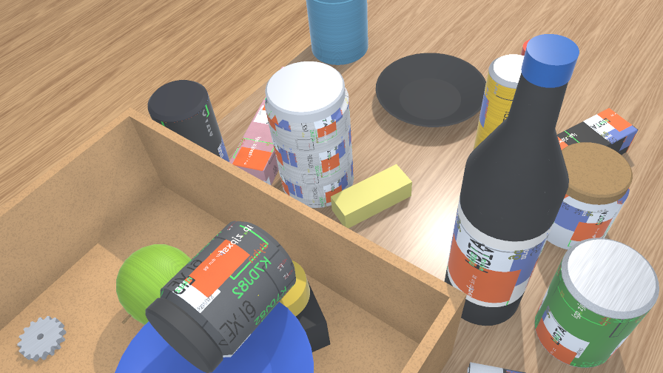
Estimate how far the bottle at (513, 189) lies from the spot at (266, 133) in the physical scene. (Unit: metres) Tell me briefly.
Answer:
Somewhere around 0.358 meters.
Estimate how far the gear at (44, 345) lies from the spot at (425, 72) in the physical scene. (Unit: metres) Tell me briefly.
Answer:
Somewhere around 0.564 meters.
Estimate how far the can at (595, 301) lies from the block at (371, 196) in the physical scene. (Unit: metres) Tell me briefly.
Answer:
Somewhere around 0.257 meters.
